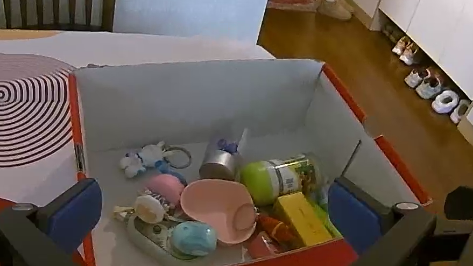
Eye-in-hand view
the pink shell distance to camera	379 millimeters.
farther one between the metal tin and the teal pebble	The metal tin.
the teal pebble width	40 millimeters.
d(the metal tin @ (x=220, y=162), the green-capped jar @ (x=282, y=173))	63 millimeters.
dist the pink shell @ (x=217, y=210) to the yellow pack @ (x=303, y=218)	84 millimeters.
